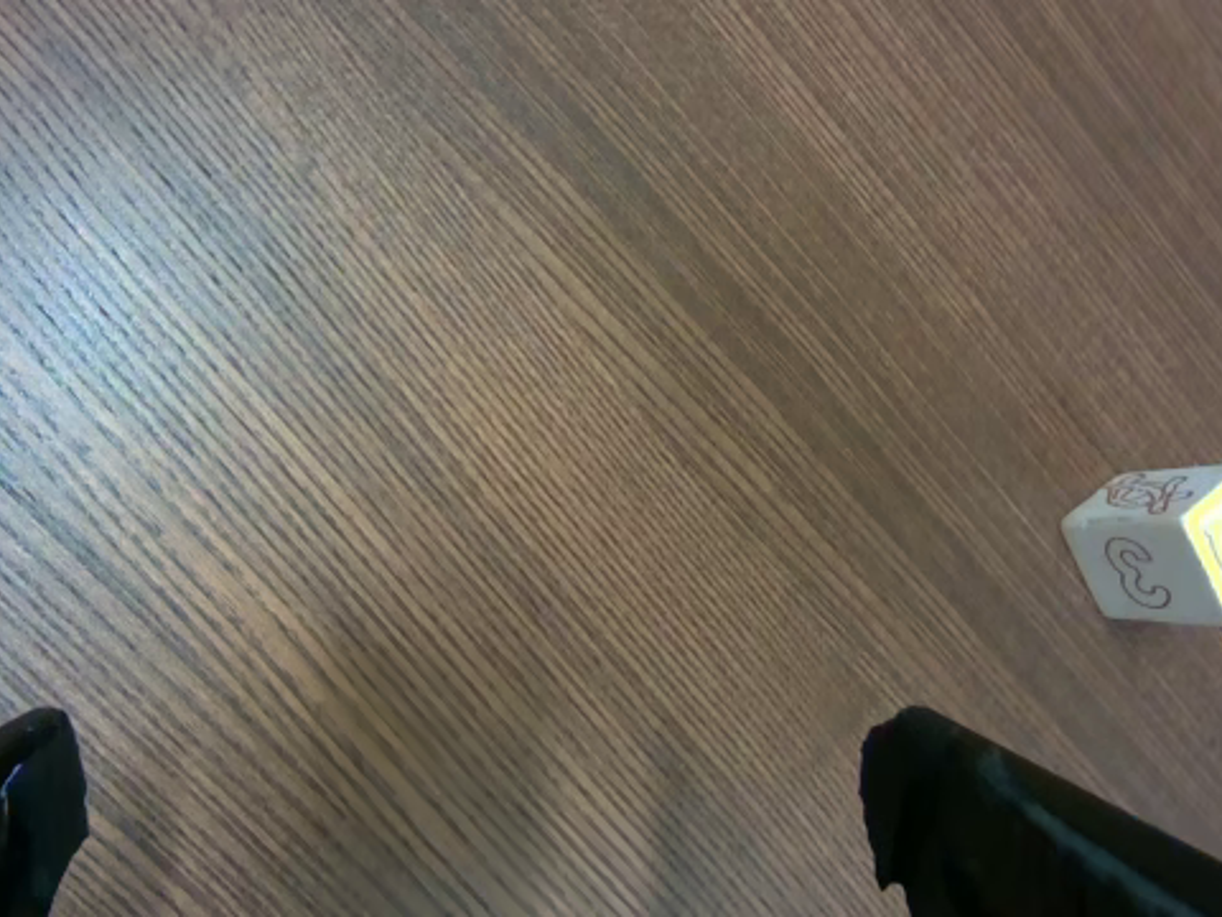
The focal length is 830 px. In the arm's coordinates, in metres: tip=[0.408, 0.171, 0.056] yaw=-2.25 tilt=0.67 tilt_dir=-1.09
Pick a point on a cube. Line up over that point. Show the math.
Cube: at (1185, 559)
Where the gripper would land: (376, 682)
Offset right in the image ~ 0.188 m
Offset up in the image ~ 0.026 m
Image right, in the arm's axes = (cos(yaw), sin(yaw)) = (cos(-2.25), sin(-2.25)) = (-0.628, -0.778)
Image up, in the arm's axes = (-sin(yaw), cos(yaw)) = (0.778, -0.628)
Move = offset right * image right + offset up * image up = 0.188 * (-0.628, -0.778) + 0.026 * (0.778, -0.628) = (-0.098, -0.163) m
Target = tip + move = (0.408, 0.171) + (-0.098, -0.163) = (0.310, 0.008) m
Length of the move = sqrt((-0.098)**2 + (-0.163)**2) = 0.190 m
Lined up before the move (within 0.02 m)? 0.190 >= 0.02, so no
